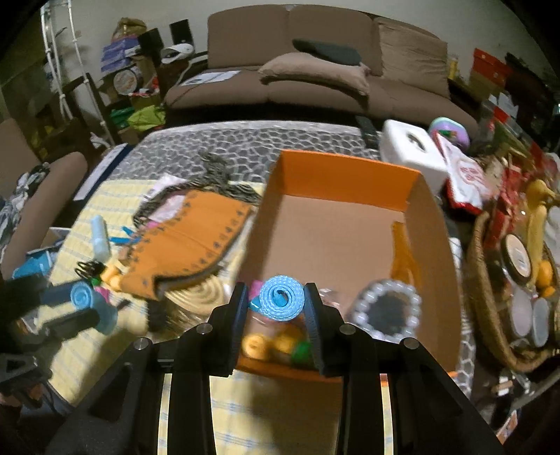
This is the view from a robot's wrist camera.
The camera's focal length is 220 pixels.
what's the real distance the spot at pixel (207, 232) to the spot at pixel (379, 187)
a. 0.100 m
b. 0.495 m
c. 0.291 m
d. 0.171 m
c
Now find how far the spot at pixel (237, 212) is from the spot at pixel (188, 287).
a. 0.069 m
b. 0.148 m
b
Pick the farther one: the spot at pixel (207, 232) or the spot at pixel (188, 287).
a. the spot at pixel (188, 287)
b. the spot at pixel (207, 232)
b
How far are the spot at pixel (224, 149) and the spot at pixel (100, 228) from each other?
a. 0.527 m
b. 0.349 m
b
